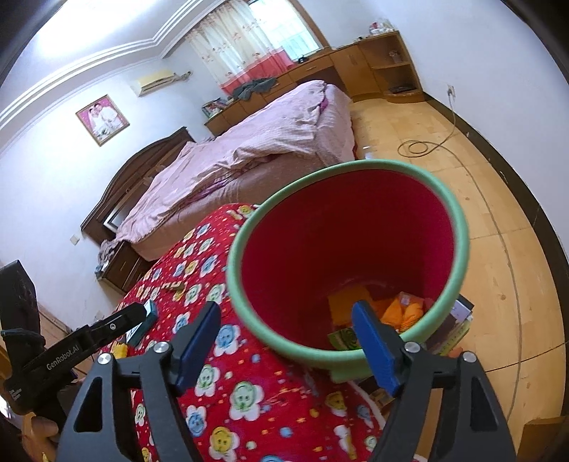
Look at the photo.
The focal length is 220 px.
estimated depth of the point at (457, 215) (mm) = 146
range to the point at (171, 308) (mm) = 315
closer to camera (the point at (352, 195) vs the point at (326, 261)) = point at (352, 195)
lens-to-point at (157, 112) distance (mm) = 2363
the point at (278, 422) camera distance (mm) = 127
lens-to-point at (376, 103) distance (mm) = 2007
